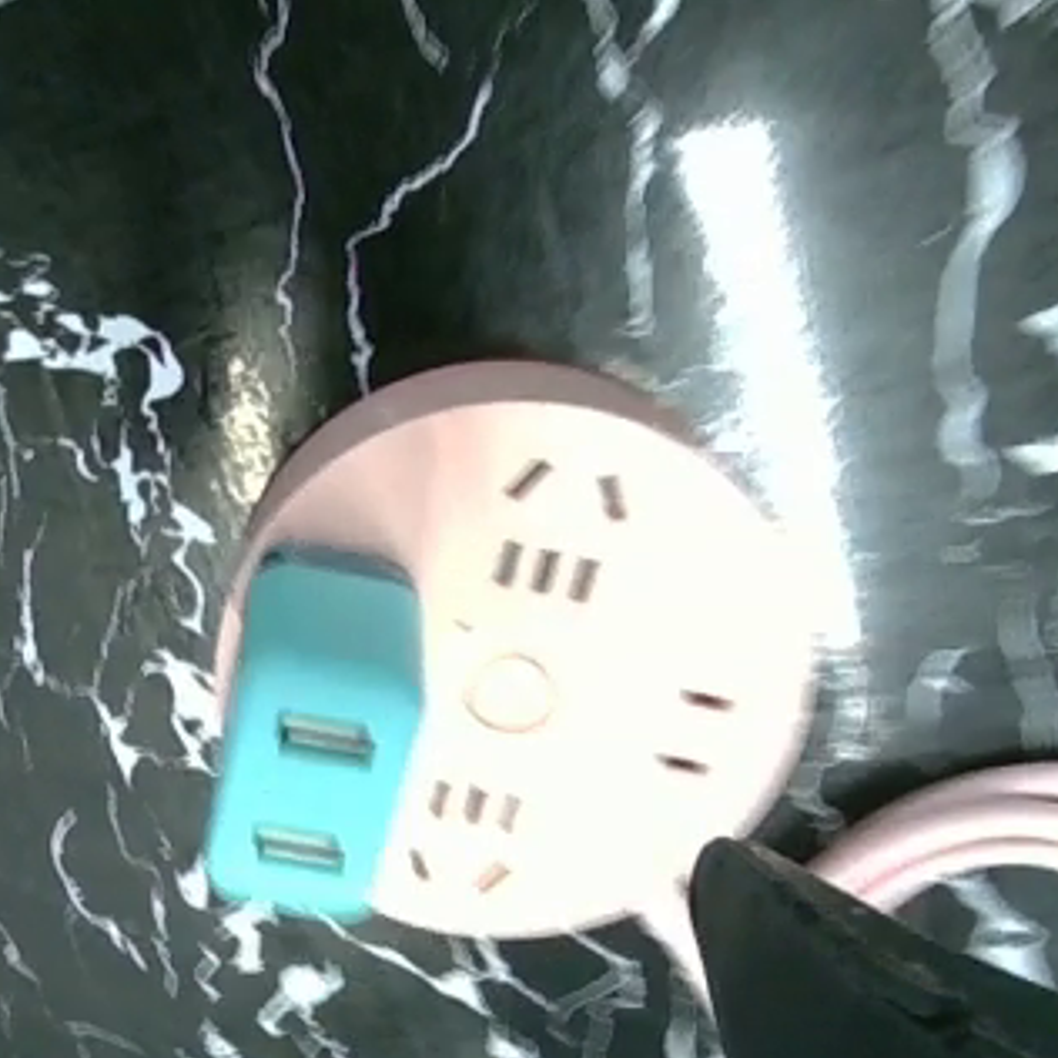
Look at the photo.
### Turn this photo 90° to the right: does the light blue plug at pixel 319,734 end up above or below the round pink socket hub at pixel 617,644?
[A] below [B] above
[B]

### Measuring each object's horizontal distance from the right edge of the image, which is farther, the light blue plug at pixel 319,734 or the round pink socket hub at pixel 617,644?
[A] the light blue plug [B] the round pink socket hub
[A]

